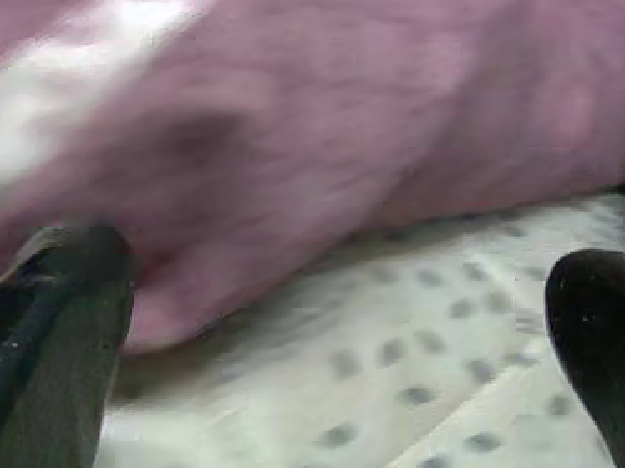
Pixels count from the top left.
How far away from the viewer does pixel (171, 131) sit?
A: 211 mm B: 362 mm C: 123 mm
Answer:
C
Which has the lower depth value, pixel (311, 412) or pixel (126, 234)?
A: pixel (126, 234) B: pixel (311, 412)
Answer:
A
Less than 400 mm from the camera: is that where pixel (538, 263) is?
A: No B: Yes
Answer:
B
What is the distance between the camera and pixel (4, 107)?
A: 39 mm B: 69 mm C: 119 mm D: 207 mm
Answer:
C
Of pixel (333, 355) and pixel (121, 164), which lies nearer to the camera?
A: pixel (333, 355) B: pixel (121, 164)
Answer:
B
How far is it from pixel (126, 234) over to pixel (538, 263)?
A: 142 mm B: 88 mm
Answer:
A
